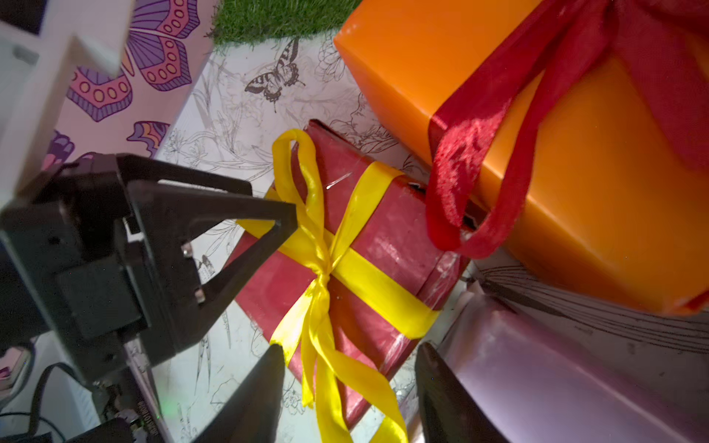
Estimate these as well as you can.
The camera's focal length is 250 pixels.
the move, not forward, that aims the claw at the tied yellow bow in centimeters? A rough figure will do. left by 2, up by 0
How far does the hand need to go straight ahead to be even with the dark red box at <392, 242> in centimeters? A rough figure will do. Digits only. 6
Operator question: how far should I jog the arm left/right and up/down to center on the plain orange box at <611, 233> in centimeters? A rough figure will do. right by 9, up by 5
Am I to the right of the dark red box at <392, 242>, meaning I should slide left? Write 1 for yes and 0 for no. 0
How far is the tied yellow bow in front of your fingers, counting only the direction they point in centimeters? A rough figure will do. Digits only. 6
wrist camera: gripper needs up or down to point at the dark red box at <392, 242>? up
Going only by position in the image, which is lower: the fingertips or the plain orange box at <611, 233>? the fingertips
